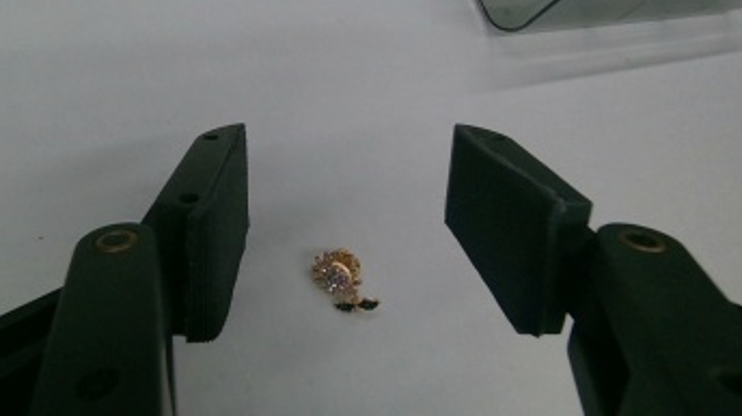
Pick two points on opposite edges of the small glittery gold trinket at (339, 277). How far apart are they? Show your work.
Physical span: about 1.9 cm
Opposite edges: (328, 253), (355, 310)
Span in pixels = sqrt((355 - 328)^2 + (310 - 253)^2) = 63 px
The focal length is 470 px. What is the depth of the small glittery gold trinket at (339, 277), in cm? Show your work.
Depth = focal length * physical span / span in pixels = 470 * 1.9 / 63 = 14.2 cm
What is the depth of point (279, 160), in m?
0.149
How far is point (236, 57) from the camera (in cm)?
15.7
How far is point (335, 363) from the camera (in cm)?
13.4
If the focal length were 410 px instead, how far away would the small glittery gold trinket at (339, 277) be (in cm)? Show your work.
Depth = focal length * physical span / span in pixels = 410 * 1.9 / 63 = 12.4 cm
